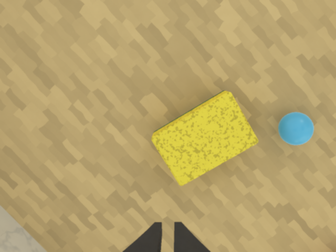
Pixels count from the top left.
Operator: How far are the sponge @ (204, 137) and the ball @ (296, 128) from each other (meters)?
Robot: It comes to 0.099 m.
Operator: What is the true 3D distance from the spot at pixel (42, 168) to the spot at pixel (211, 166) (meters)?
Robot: Looks like 0.209 m.
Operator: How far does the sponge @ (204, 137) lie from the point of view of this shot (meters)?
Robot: Maybe 0.340 m.
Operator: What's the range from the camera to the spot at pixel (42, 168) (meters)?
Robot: Its depth is about 0.388 m.
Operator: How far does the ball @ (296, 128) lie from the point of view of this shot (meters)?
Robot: 0.336 m from the camera.
